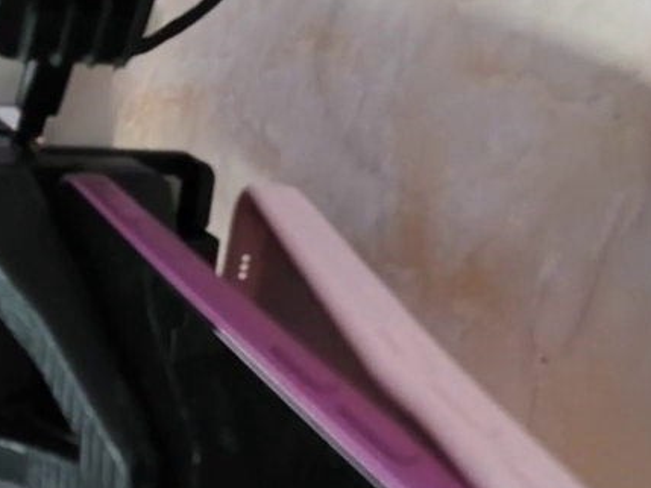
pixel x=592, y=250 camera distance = 16 centimeters
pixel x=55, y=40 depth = 15 centimeters
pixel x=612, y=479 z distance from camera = 14 centimeters
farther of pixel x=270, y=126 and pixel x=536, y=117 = Pixel x=270, y=126
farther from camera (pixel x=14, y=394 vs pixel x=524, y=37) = Pixel x=524, y=37
